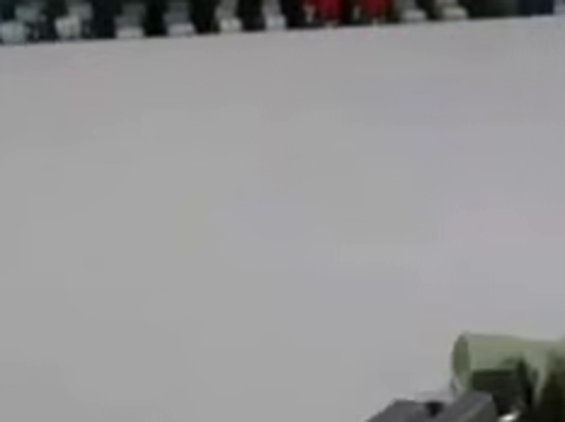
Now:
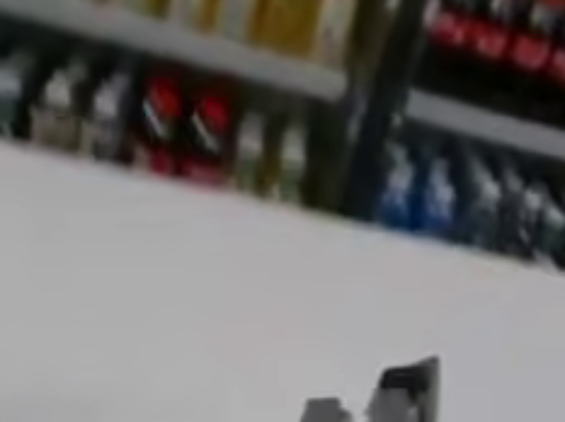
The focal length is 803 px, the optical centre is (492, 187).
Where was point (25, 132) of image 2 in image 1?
hidden
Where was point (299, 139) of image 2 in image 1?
out of view
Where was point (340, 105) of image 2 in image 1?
out of view
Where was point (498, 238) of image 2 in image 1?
out of view
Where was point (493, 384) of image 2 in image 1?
out of view
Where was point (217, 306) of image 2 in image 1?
out of view
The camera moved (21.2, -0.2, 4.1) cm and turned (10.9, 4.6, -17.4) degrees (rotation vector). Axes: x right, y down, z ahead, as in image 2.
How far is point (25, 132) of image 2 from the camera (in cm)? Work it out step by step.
Match in image 1: hidden, so can't triangulate
Depth ~ 121.7 cm
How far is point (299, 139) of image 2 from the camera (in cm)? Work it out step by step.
Match in image 1: out of view, so can't triangulate
Depth ~ 139.1 cm
